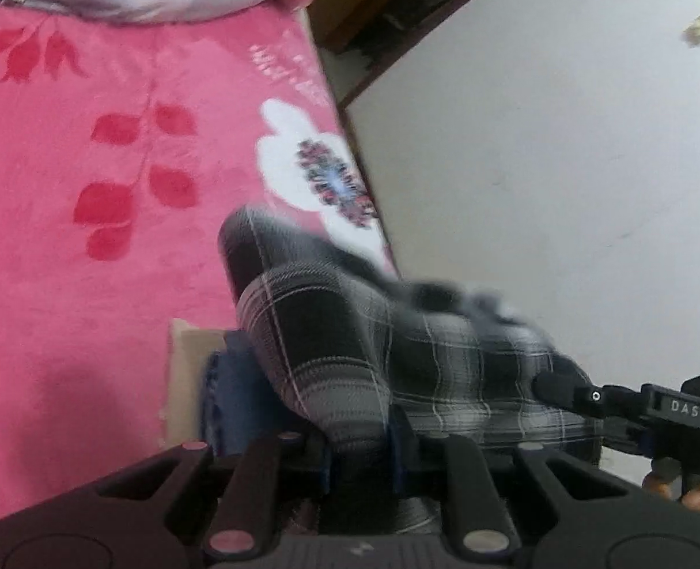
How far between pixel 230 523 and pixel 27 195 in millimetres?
301

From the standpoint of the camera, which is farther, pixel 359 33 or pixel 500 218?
pixel 359 33

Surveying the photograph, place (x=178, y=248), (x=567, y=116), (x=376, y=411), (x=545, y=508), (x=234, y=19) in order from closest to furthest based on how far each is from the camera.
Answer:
(x=545, y=508), (x=376, y=411), (x=178, y=248), (x=234, y=19), (x=567, y=116)

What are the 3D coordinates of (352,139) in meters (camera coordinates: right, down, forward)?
(0.008, -0.614, 1.737)

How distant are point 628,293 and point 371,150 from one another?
110.7 centimetres

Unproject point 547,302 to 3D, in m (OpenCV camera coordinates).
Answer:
(0.508, 0.041, 1.014)

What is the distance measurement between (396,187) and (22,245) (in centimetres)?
136.0

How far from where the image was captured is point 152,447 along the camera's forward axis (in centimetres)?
22.5

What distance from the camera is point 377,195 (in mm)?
1548

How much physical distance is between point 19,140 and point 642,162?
1.234 metres

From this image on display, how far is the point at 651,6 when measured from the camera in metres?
0.902

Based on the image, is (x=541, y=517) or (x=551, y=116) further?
(x=551, y=116)

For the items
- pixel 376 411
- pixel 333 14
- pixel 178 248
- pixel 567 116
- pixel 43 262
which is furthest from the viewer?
pixel 333 14

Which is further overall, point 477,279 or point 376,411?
point 477,279

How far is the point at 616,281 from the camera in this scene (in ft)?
2.943

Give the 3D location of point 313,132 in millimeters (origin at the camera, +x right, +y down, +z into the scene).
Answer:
(-55, -230, 613)

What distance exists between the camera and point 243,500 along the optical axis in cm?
6.9

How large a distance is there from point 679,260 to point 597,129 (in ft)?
1.472

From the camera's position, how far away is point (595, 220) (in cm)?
96.9

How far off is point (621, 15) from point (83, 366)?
1.606 metres

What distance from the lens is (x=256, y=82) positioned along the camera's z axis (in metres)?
0.563

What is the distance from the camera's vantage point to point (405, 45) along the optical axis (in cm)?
166.7

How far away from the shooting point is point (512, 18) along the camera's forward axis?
4.265 feet
